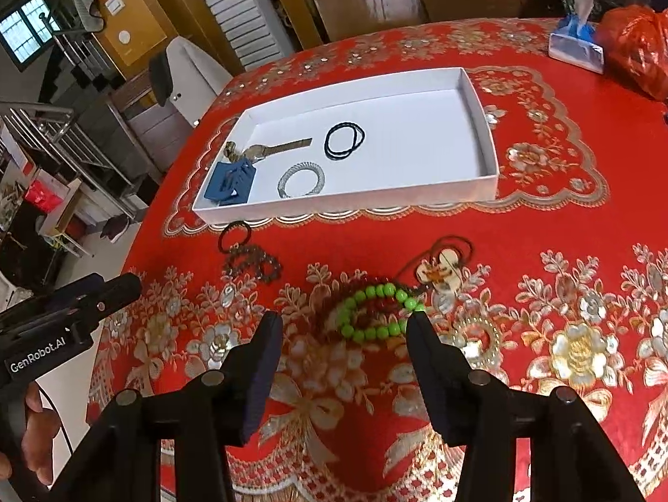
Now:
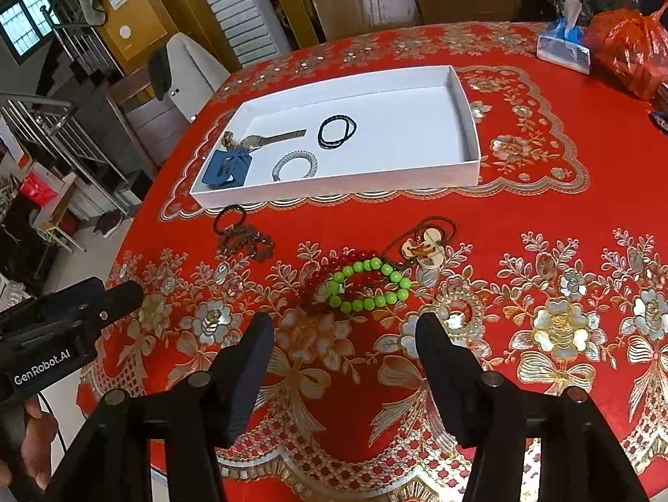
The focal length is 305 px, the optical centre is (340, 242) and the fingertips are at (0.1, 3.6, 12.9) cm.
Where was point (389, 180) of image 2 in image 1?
[402, 195]
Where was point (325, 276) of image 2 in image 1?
[336, 302]
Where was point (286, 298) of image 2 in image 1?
[296, 324]
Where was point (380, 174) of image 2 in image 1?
[391, 190]
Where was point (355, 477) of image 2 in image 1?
out of view
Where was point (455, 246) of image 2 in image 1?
[472, 268]
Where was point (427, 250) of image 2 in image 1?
[444, 274]
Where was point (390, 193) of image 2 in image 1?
[403, 209]
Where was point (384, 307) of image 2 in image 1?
[399, 335]
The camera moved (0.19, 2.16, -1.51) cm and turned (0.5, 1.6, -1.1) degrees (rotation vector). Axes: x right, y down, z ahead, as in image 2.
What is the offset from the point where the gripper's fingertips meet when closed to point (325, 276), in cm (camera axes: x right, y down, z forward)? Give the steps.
In image 1: (336, 302)
Lens distortion: small
Without the rotation = (336, 302) rotated by (-0.5, -1.6, 1.1) degrees = (326, 305)
Disparity in y = 305 - 276 = 29 px
Pixels from centre = 305 - 242 = 63 px
Depth = (focal length × move down - pixels from centre × move ahead) / disparity = (305 × 2.16 - 63 × (-1.51)) / 29 = (658.8 - (-95.13)) / 29 = 753.93 / 29 = 26.0 cm
Right of the camera = (x - centre x) × depth / focal length = (325 - 340) × 26.0 / 305 = -1.3 cm
Down from the camera = (y - centre y) × depth / focal length = (276 - 242) × 26.0 / 305 = 2.9 cm
From the fingertips = (right, down, depth) - fingertips = (-1.3, 2.9, 26.0) - (0.1, 3.6, 12.9) = (-1.4, -0.7, 13.1) cm
Would the fingertips close on that exact spot? no
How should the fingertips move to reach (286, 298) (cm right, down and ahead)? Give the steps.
In image 1: (296, 324)
Lens distortion: too large to triangulate
Depth ≈ 26.7 cm
Right of the camera = (x - centre x) × depth / focal length = (286 - 340) × 26.7 / 305 = -4.7 cm
Down from the camera = (y - centre y) × depth / focal length = (298 - 242) × 26.7 / 305 = 4.9 cm
From the fingertips = (right, down, depth) - fingertips = (-4.7, 4.9, 26.7) - (0.1, 3.6, 12.9) = (-4.8, 1.3, 13.8) cm
Would the fingertips close on that exact spot? no
